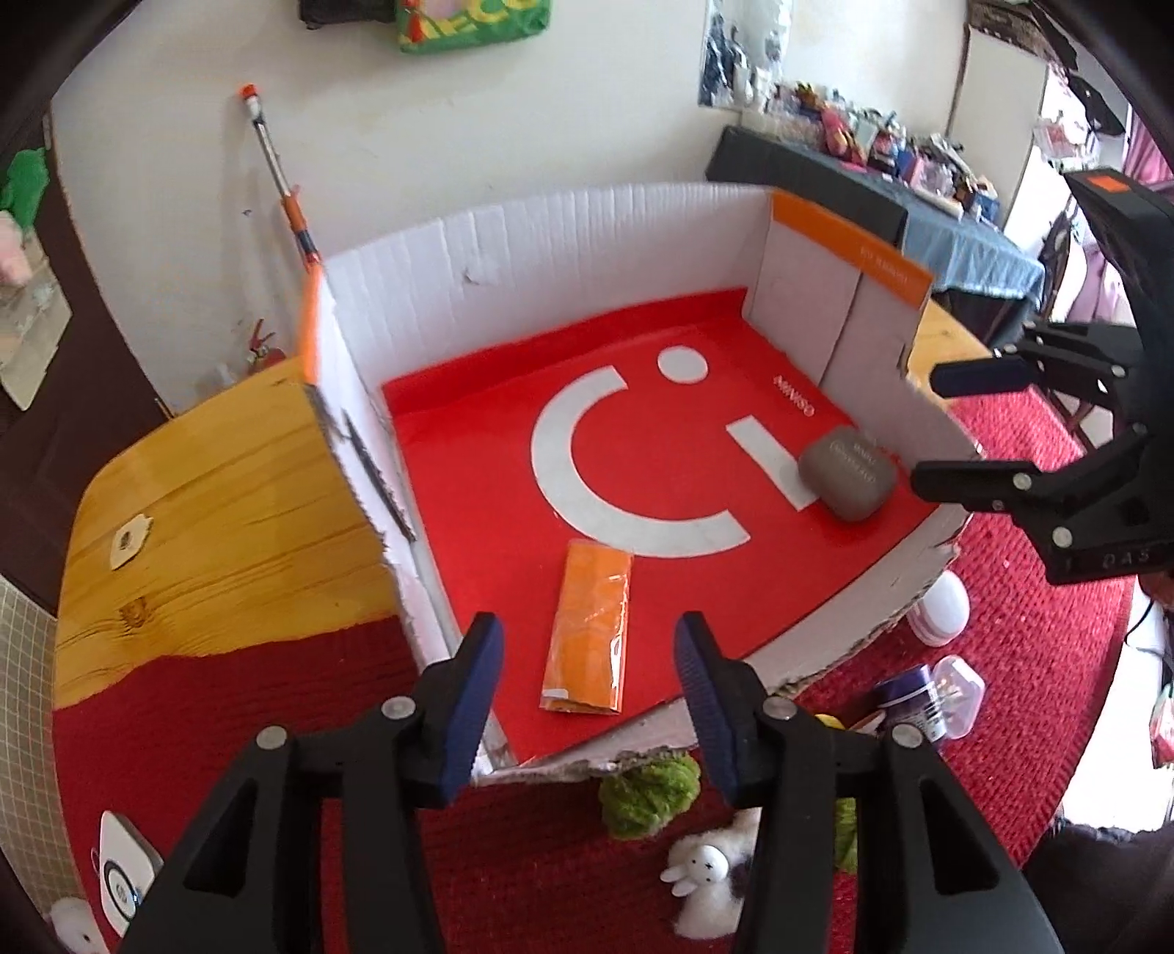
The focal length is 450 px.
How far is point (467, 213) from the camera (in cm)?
17.4
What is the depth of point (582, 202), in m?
0.195
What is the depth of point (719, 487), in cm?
21.4
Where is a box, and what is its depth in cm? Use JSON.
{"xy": [514, 243], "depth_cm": 19.7}
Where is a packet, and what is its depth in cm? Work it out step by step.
Location: (588, 628)
Edges: (553, 624), (626, 631)
Size in pixels = √((626 − 553)² + (631 − 624)²) = 73 px
Actual size ≈ 2.7 cm
Distance = focal length × actual size ÷ size in pixels = 450 × 2.7 ÷ 73 = 16.6 cm
